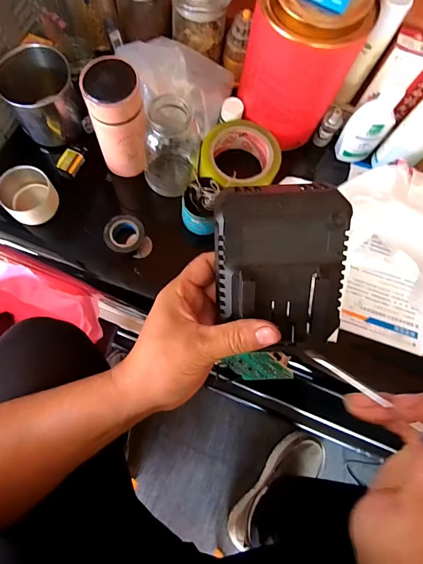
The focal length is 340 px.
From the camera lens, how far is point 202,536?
724mm

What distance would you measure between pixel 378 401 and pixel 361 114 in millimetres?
392

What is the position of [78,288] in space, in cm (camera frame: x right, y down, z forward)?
(-22.4, 1.1, 55.8)

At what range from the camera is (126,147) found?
0.421m

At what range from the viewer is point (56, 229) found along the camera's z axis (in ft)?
2.448

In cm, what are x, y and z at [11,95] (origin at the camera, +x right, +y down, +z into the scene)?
(-25.7, -23.8, 42.2)

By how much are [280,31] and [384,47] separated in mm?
149

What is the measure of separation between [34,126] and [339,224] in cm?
42.4

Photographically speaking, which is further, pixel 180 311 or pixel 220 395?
pixel 220 395

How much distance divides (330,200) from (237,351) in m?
0.119

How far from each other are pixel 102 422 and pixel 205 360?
96mm

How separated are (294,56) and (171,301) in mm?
313

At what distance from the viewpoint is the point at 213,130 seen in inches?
18.23

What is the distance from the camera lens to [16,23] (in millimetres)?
426

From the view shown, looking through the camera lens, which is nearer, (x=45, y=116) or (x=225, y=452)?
(x=45, y=116)

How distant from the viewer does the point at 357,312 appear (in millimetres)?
459

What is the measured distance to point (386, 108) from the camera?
0.444m

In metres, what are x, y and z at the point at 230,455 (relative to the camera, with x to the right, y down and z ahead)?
(0.039, 0.387, 0.772)

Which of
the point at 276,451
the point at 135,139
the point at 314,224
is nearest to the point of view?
the point at 314,224

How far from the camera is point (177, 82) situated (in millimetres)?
447

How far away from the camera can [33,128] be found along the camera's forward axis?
1.487ft

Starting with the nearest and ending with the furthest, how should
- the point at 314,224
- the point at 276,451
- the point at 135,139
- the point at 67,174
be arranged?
the point at 314,224
the point at 135,139
the point at 67,174
the point at 276,451

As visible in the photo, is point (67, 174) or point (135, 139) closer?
point (135, 139)
